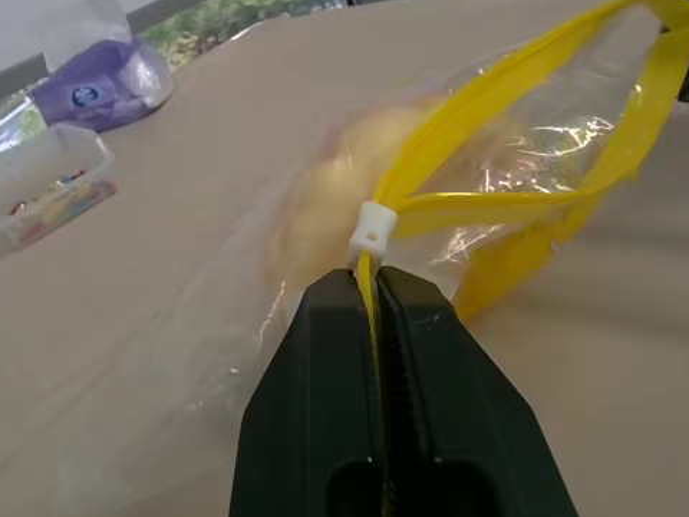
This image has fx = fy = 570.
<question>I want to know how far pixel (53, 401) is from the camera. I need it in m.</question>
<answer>0.230 m</answer>
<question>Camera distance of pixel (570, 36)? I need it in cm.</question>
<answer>13.2 cm</answer>
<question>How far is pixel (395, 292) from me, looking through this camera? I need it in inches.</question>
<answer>3.3 in</answer>
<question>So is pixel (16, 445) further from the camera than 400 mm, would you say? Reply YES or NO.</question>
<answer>NO</answer>
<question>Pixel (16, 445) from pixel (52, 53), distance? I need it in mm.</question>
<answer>424 mm</answer>
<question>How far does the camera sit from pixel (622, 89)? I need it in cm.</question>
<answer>15.2 cm</answer>
